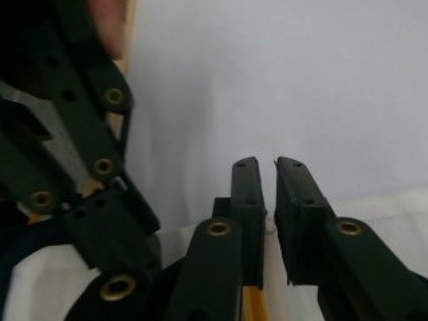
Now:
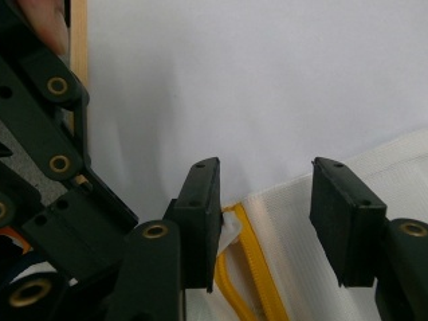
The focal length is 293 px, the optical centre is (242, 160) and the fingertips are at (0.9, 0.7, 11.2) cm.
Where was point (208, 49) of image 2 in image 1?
[243, 69]
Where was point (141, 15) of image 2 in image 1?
[185, 24]
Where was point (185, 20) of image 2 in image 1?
[226, 37]
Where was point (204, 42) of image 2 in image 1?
[240, 61]
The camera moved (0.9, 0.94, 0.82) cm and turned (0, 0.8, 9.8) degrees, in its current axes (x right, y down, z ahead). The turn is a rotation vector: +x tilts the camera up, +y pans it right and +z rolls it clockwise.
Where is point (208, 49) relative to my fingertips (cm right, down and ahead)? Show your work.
Same point in image 1: (243, 69)
Lens distortion: small
With the camera's turn undone = (243, 69) rotated by (0, -0.8, -9.8) degrees = (223, 70)
Disparity in y = 70 - 49 = 21 px
Pixels from centre = 70 - 160 = -90 px
Depth = (focal length * move down - pixels from centre * move ahead) / disparity = (293 * 0.94 - (-90) * 0.82) / 21 = (275.42 - (-73.8)) / 21 = 349.22 / 21 = 16.6 cm
Right of the camera = (x - centre x) * depth / focal length = (208 - 242) * 16.6 / 293 = -1.9 cm
Down from the camera = (y - centre y) * depth / focal length = (49 - 160) * 16.6 / 293 = -6.3 cm
From the fingertips = (right, down, depth) - fingertips = (-1.9, -6.3, 16.6) - (0.9, 0.7, 11.2) = (-2.8, -7.0, 5.4) cm
Would the fingertips close on that exact spot? no
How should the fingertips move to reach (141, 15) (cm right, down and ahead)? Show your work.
Same point in image 1: (185, 24)
Lens distortion: small
With the camera's turn undone = (185, 24) rotated by (0, -0.8, -9.8) degrees = (158, 36)
Disparity in y = 36 - 15 = 21 px
Pixels from centre = 36 - 160 = -124 px
Depth = (focal length * move down - pixels from centre * move ahead) / disparity = (293 * 0.94 - (-124) * 0.82) / 21 = (275.42 - (-101.68)) / 21 = 377.1 / 21 = 18.0 cm
Right of the camera = (x - centre x) * depth / focal length = (141 - 242) * 18.0 / 293 = -6.2 cm
Down from the camera = (y - centre y) * depth / focal length = (15 - 160) * 18.0 / 293 = -8.9 cm
From the fingertips = (right, down, depth) - fingertips = (-6.2, -8.9, 18.0) - (0.9, 0.7, 11.2) = (-7.1, -9.6, 6.8) cm
Would the fingertips close on that exact spot? no
